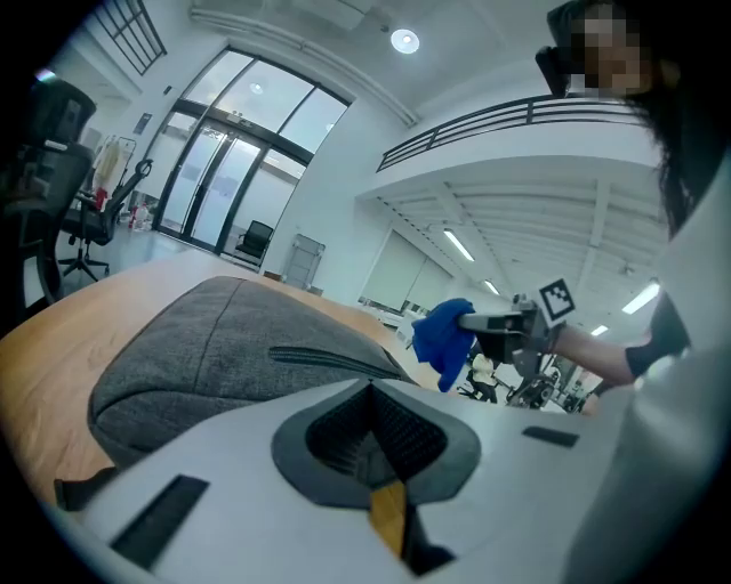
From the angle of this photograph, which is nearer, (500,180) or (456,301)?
(456,301)

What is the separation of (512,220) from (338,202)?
10.687ft

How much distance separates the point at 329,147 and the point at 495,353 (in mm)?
4366

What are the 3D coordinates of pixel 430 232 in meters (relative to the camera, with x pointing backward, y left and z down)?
(-4.172, -1.604, -1.613)

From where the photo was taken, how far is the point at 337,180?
3292mm

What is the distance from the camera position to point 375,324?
0.91 meters

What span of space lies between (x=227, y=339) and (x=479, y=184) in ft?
8.83

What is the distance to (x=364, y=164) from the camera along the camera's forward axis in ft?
11.11

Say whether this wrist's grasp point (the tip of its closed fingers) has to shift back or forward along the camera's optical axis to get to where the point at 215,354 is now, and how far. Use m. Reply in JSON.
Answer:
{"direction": "back", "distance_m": 0.021}

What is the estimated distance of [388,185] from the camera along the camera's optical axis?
255.0 centimetres

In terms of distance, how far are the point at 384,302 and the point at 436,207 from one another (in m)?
2.94

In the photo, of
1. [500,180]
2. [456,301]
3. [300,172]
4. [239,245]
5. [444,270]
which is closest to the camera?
[456,301]

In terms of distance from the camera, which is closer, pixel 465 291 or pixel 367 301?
pixel 367 301

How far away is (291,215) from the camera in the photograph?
3146mm

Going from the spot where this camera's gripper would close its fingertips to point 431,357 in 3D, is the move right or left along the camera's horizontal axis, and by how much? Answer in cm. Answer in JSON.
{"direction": "right", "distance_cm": 10.5}

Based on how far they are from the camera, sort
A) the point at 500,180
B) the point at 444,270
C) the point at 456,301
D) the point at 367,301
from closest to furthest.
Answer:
the point at 456,301
the point at 500,180
the point at 367,301
the point at 444,270

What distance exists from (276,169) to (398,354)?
4.17 m

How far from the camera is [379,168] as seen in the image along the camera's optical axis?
346.7cm

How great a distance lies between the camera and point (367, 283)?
454.3 centimetres

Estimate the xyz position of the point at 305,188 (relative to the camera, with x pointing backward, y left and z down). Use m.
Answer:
(-3.097, 1.275, -2.168)

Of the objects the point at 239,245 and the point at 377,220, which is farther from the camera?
the point at 377,220

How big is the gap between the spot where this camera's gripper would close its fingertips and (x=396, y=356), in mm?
550

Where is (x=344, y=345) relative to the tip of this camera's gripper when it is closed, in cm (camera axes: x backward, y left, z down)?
(-6.7, 3.3, 0.0)

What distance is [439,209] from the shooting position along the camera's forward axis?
9.557 ft

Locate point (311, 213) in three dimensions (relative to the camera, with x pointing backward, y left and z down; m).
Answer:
(-3.299, 1.176, -1.678)

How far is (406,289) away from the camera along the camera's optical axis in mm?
5202

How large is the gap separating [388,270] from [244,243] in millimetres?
3508
